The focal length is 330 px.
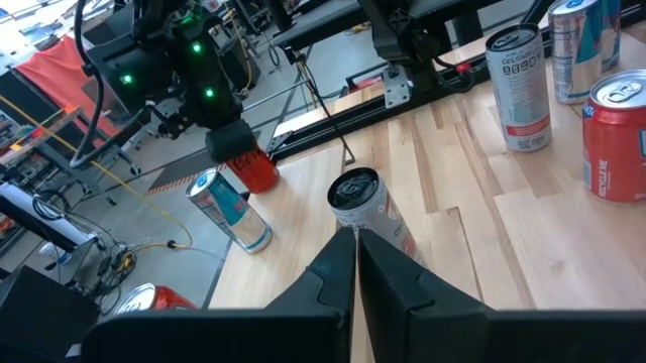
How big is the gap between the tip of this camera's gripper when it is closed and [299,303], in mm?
53

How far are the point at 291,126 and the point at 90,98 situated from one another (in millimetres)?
4958

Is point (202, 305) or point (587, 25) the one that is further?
point (202, 305)

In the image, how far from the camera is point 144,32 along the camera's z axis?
1.123 feet

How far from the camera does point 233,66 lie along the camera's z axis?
4352 millimetres

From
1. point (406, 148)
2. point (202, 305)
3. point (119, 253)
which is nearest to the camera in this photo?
point (406, 148)

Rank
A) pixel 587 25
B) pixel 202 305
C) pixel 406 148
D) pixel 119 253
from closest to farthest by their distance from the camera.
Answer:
pixel 587 25, pixel 406 148, pixel 202 305, pixel 119 253

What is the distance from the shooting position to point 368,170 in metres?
0.322

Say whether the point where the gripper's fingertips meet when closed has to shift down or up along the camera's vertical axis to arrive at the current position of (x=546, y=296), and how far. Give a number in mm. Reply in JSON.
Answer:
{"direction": "down", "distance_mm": 88}

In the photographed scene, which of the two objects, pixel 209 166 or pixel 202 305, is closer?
pixel 202 305

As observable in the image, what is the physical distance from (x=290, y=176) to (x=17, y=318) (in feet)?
7.046

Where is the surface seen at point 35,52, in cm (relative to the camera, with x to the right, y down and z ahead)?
(-370.6, -168.4, 413.5)

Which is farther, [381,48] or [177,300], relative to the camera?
[381,48]

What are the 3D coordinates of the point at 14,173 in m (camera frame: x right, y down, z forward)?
(-2.644, -0.090, 2.748)

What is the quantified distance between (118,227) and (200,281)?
1.849 meters

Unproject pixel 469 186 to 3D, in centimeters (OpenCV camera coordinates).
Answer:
(19.7, 0.2, 44.6)

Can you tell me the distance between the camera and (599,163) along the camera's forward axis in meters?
0.322

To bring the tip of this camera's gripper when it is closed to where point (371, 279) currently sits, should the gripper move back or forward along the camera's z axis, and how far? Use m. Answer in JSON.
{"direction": "back", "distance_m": 0.028}

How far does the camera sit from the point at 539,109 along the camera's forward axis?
0.403 metres

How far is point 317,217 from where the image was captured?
1.608ft

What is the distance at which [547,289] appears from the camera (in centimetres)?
31.1

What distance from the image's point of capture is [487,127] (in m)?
0.512

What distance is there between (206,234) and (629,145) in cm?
248.6

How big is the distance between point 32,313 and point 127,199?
2.080 meters

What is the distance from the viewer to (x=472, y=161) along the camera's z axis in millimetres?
476

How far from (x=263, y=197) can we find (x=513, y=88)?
0.425 meters

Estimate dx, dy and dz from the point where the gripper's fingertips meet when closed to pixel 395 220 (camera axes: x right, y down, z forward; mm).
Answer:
(58, 16, 213)
